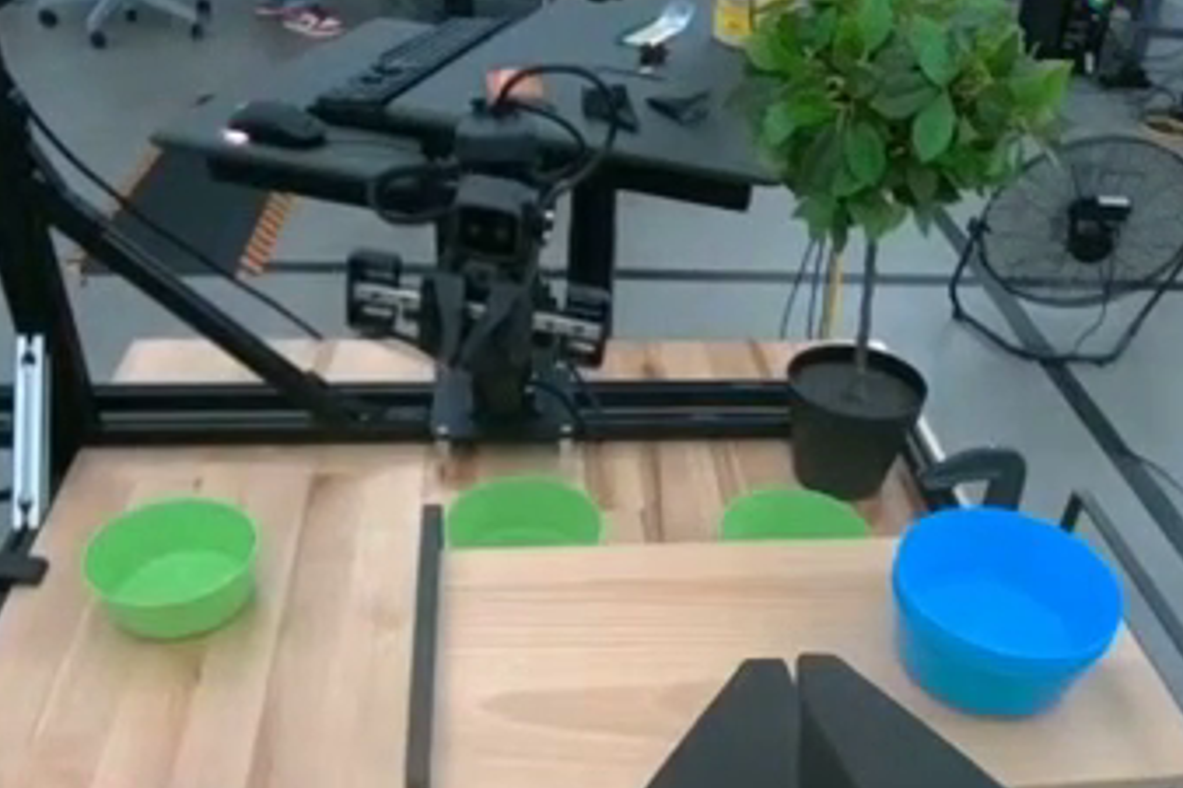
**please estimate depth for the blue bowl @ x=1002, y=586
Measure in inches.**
Approximately 25 inches.

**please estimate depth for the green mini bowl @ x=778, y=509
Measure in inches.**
Approximately 36 inches.

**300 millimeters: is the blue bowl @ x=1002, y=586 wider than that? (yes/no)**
no

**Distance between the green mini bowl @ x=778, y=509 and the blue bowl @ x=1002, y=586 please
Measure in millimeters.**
~286 millimeters

